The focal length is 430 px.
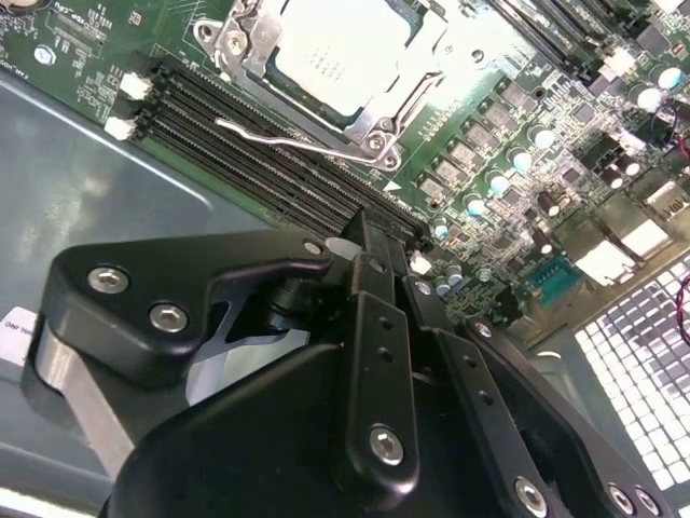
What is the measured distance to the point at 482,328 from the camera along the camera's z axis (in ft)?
0.402

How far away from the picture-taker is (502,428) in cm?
7.9

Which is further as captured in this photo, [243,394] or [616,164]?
[616,164]

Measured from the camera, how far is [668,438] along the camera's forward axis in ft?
0.506

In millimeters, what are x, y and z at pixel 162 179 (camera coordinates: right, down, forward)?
(-85, -36, 200)

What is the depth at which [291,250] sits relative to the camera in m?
0.108

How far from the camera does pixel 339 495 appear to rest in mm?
61

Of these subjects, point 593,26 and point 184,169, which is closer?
point 593,26

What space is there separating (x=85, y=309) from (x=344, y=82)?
139 millimetres

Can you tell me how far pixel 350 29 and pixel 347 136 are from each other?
0.043 m

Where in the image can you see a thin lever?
(283, 141)

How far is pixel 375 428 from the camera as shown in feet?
0.219

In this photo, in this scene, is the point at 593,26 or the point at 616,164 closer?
the point at 593,26

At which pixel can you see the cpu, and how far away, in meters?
[343,52], 0.167 meters

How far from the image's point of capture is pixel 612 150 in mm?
183

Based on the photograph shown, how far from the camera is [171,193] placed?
0.200m

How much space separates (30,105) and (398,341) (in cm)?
19.1

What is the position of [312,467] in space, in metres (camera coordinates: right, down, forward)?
(-0.005, 0.031, 0.063)

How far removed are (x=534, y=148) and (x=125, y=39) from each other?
18.2 centimetres
